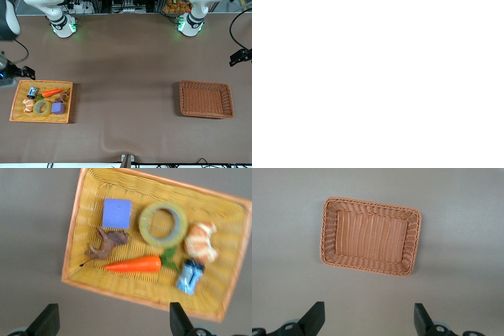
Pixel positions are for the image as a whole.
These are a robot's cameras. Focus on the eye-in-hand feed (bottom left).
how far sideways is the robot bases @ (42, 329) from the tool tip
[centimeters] left by 4.4 cm
